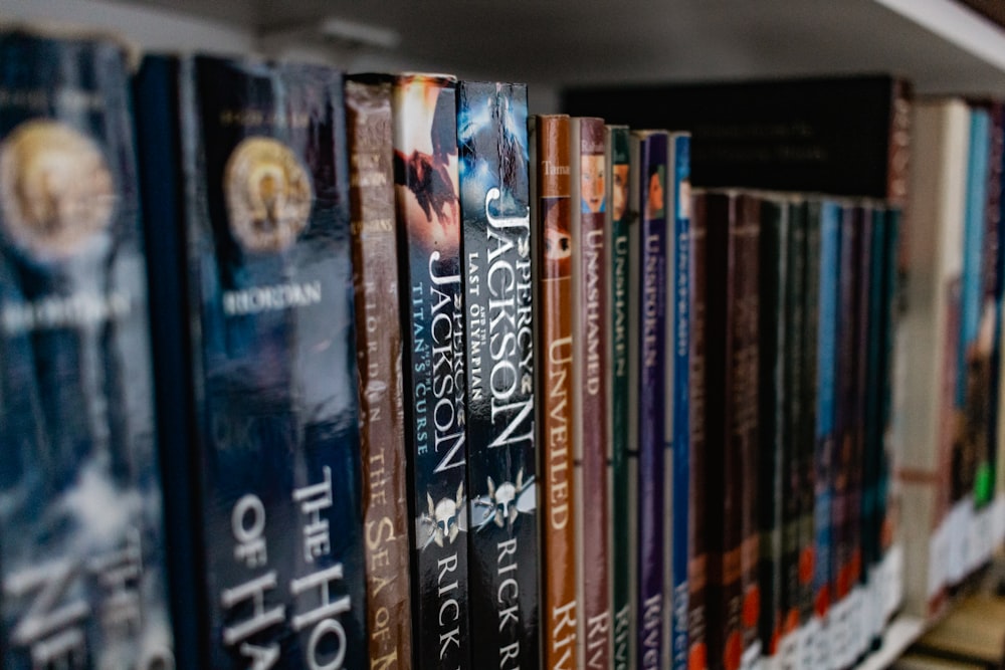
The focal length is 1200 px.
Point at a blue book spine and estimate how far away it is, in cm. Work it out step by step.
Pixel: (825, 400)
Edge pixels: (822, 614), (831, 204)
Size in pixels = sqrt((831 - 822)^2 + (614 - 204)^2) = 410 px
Actual size: about 16.5 cm
Depth = focal length * actual size / size in pixels = 1200 * 16.5 / 410 = 48.3 cm
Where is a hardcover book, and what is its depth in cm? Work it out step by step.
Pixel: (974, 323)
Edge pixels: (958, 581), (982, 110)
Size in pixels = sqrt((982 - 958)^2 + (581 - 110)^2) = 472 px
Actual size: about 23.7 cm
Depth = focal length * actual size / size in pixels = 1200 * 23.7 / 472 = 60.3 cm
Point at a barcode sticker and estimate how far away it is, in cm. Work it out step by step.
Pixel: (938, 559)
Edge pixels: (934, 597), (943, 519)
Size in pixels = sqrt((943 - 934)^2 + (597 - 519)^2) = 79 px
Actual size: about 3.8 cm
Depth = focal length * actual size / size in pixels = 1200 * 3.8 / 79 = 57.7 cm
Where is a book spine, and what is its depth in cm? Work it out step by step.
Pixel: (774, 408)
Edge pixels: (770, 653), (774, 203)
Size in pixels = sqrt((774 - 770)^2 + (653 - 203)^2) = 450 px
Actual size: about 16.7 cm
Depth = focal length * actual size / size in pixels = 1200 * 16.7 / 450 = 44.5 cm
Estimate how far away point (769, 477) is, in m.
0.447
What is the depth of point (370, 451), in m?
0.321
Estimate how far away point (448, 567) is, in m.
0.339
